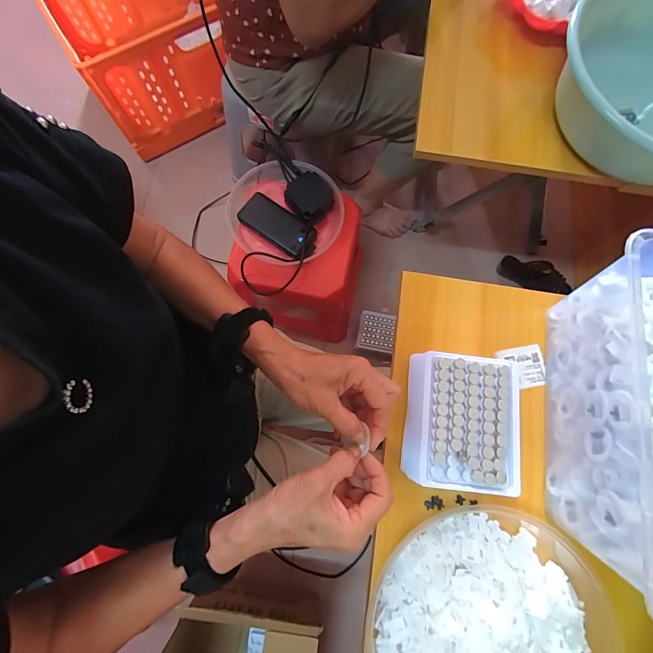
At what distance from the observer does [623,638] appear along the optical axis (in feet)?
1.124

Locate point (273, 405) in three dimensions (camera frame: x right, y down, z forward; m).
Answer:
(-0.080, 0.120, 0.502)

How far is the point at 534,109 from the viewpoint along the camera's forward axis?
1.818 feet

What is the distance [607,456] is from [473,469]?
0.111 m

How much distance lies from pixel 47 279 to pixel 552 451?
47.9 centimetres

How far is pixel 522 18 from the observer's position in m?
0.520

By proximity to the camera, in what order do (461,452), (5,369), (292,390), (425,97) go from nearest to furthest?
1. (5,369)
2. (292,390)
3. (461,452)
4. (425,97)

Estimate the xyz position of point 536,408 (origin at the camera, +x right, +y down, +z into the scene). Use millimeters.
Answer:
(251, 98, 394)

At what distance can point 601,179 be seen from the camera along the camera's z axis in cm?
46.8

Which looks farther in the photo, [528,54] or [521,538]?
[528,54]

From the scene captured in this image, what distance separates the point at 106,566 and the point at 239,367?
7.97 inches

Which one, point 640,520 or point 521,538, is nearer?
point 640,520

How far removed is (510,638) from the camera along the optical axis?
305 mm

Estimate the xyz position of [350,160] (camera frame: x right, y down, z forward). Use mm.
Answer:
(76, -535, 1066)

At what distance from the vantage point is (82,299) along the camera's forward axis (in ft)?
0.668

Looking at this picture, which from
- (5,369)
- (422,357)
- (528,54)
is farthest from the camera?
(528,54)

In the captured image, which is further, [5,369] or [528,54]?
[528,54]

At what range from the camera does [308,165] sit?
666mm

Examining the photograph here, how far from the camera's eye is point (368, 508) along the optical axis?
26.3cm

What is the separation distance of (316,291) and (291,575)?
25.99 inches

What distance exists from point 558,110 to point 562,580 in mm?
648

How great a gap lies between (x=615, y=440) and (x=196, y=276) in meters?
0.409

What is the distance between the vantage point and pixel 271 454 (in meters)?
0.503
